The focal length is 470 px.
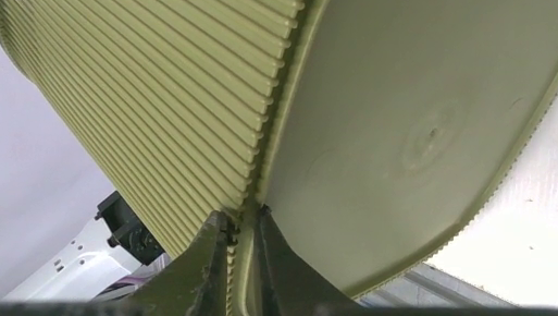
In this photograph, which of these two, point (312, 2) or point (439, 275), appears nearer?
point (312, 2)

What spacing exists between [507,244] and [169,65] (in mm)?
245

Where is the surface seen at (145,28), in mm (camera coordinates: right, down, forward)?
(-47, -46, 160)

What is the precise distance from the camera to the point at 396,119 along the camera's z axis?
0.559 ft

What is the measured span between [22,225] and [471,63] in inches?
30.23

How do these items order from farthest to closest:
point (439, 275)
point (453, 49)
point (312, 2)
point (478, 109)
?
point (439, 275)
point (478, 109)
point (453, 49)
point (312, 2)

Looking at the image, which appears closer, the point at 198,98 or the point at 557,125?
the point at 198,98

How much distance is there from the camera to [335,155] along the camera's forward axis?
15.9 cm

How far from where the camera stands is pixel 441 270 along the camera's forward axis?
13.50 inches

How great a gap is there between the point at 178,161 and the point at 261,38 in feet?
0.211

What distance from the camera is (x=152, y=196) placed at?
7.80 inches

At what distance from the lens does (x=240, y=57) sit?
12.8 centimetres

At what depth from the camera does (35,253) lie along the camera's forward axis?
0.765 meters

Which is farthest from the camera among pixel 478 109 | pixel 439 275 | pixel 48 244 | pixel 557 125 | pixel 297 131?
pixel 48 244

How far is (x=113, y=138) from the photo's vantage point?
0.212 metres

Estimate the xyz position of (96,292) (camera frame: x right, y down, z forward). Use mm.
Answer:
(-204, 149, 500)

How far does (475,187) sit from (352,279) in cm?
9.0

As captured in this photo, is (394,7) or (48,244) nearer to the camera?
(394,7)

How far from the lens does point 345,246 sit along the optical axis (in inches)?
8.32

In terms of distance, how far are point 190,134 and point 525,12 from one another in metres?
0.132

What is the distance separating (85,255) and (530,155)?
1.372 ft

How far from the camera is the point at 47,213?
0.764m

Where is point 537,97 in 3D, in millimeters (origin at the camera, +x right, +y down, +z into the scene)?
(128, -30, 240)
